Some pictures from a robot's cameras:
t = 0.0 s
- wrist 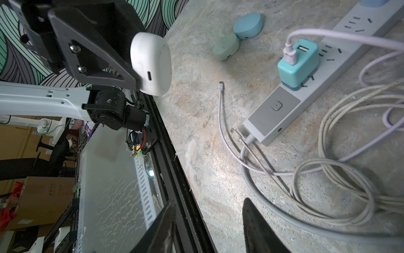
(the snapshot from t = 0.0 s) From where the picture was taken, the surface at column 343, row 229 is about 6.3 inches away.
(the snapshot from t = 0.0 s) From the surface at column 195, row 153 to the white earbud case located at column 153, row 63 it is 8.2 inches.
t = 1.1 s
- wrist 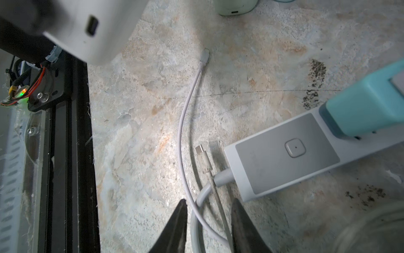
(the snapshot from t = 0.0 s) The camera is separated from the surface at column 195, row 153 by 12.1 inches.
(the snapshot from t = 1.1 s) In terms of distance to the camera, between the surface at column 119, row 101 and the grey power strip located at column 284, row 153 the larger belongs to the surface at column 119, row 101.
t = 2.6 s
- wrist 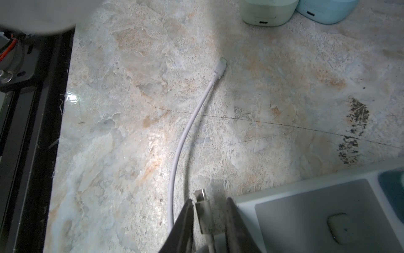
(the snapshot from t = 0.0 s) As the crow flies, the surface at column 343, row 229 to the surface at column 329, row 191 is 1.5 inches.
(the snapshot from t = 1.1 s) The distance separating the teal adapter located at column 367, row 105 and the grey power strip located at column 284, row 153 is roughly 2.1 inches.
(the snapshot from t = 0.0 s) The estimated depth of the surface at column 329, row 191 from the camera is 7.0 inches.
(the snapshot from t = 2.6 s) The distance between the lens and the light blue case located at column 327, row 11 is 5.5 inches.
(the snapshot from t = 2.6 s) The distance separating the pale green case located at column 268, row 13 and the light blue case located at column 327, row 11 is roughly 2.2 inches.
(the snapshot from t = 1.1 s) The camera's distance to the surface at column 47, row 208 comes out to 7.0 inches.
